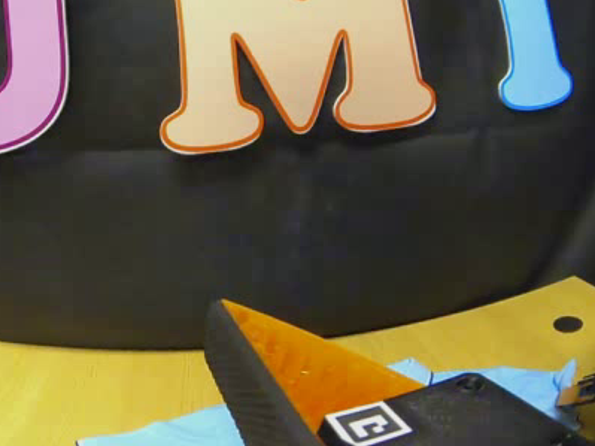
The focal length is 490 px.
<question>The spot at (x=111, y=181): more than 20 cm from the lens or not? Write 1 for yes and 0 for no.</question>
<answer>1</answer>
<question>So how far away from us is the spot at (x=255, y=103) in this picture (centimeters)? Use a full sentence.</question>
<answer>The z-distance from the camera to the spot at (x=255, y=103) is 50.9 cm.</answer>
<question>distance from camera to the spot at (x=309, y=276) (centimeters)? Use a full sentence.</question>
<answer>From the viewpoint of this photo, the spot at (x=309, y=276) is 61.1 cm away.</answer>
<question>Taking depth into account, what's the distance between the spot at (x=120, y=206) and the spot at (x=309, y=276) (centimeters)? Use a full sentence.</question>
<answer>The vector from the spot at (x=120, y=206) to the spot at (x=309, y=276) has a length of 25.7 cm.</answer>
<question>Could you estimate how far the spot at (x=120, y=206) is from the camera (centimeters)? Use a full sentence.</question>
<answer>From the lens, the spot at (x=120, y=206) is about 50.4 cm away.</answer>
